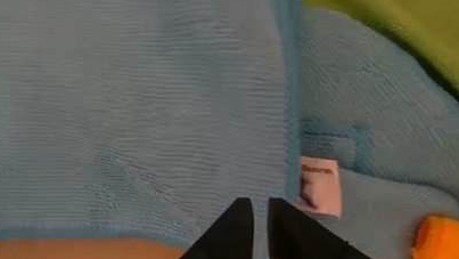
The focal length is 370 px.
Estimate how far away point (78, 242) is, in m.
0.189
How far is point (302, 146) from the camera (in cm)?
15.1
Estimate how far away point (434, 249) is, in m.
0.160
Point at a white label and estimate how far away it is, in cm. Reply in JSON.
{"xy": [318, 184], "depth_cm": 13.8}
